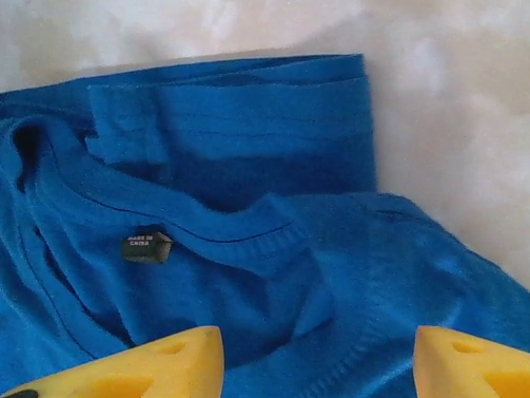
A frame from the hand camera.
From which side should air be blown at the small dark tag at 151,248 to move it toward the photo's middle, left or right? left
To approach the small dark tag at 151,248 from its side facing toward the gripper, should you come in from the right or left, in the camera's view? right
